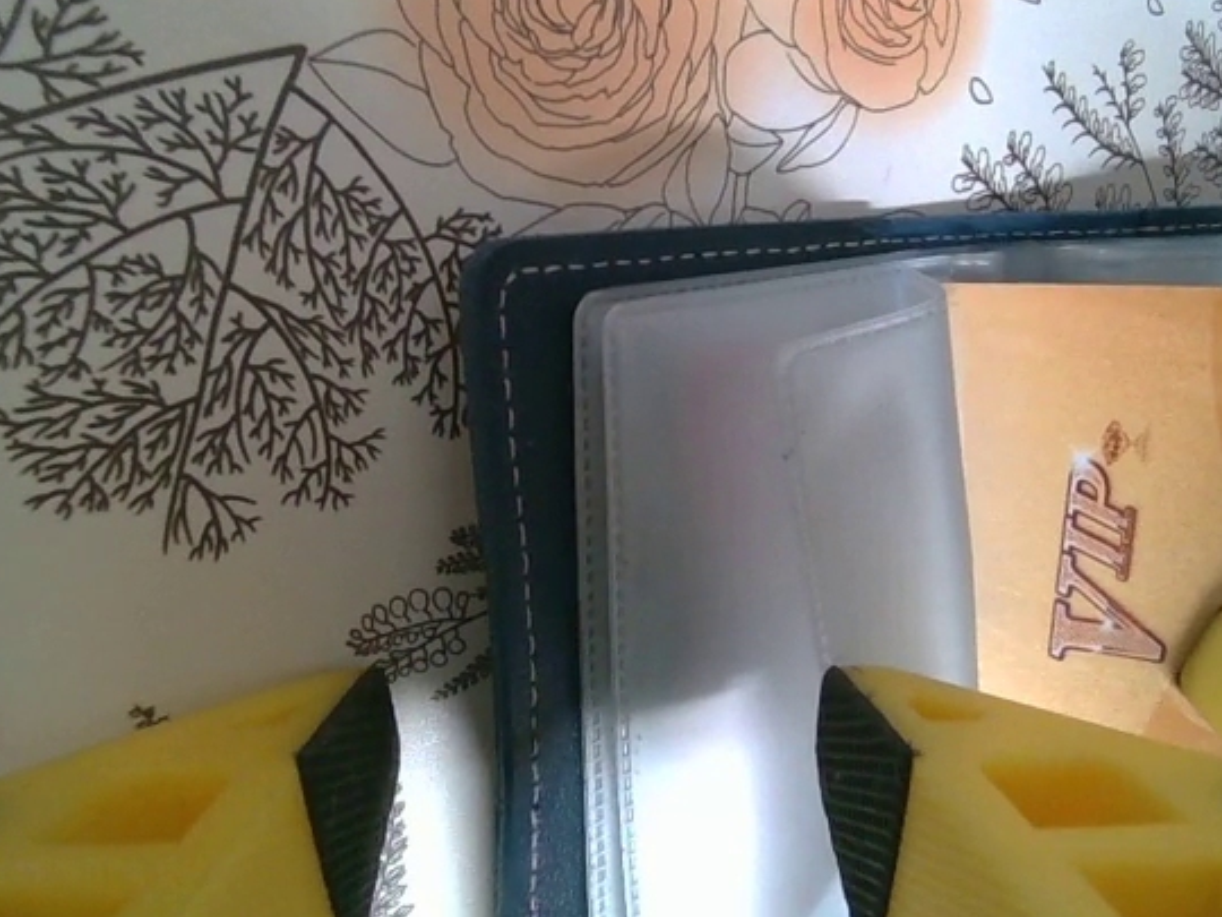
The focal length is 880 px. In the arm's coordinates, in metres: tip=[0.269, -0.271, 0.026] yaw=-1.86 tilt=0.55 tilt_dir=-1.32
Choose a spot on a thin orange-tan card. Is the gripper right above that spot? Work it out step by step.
Thin orange-tan card: pixel (1134, 417)
Going straight down, the gripper lands at: (597, 695)
Gap right in the image ≈ 0.079 m
Gap up in the image ≈ 0.023 m
Image right, in the arm's axes = (cos(yaw), sin(yaw)) = (cos(-1.86), sin(-1.86)) = (-0.285, -0.958)
Image up, in the arm's axes = (-sin(yaw), cos(yaw)) = (0.958, -0.285)
Move = gap right · image right + gap up · image up = 0.079 · (-0.285, -0.958) + 0.023 · (0.958, -0.285) = (0.000, -0.082) m
Target = tip + move = (0.269, -0.271) + (0.000, -0.082) = (0.269, -0.353) m
Distance to move = √(0.000² + (-0.082)²) = 0.082 m
Lined up (within 0.02 m)? 0.082 ≥ 0.02, so no
